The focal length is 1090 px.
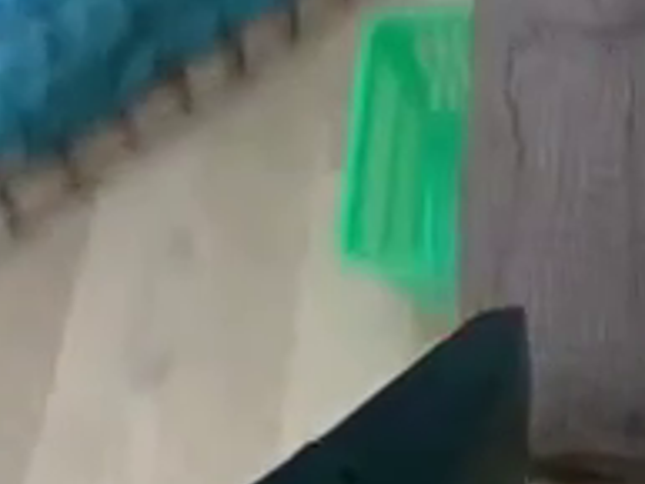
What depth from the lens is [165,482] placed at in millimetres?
432

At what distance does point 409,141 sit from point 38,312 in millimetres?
166

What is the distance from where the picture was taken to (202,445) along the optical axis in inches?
17.12

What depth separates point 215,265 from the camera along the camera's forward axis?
47.0 centimetres

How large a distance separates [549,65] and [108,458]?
338 mm

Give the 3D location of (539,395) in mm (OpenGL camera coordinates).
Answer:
(24, -17, -120)

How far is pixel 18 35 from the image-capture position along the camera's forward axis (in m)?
0.470

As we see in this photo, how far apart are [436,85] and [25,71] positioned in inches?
6.58

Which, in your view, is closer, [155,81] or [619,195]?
[619,195]

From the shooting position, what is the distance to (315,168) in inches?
18.88

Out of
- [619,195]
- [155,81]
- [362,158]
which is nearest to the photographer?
[619,195]

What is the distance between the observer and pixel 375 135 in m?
0.417

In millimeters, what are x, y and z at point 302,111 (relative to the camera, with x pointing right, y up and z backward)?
(-7, 58, -497)

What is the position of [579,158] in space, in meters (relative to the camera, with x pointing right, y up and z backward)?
(0.032, 0.010, -0.132)

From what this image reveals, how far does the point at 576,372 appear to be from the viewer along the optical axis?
0.119 meters

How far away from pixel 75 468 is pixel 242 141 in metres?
0.149

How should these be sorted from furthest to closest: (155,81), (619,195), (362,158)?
(155,81)
(362,158)
(619,195)

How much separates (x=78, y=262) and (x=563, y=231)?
15.12 inches

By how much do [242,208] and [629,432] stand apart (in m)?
0.370

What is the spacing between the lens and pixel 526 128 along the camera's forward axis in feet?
0.450

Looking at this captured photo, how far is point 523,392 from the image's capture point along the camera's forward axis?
0.093 meters
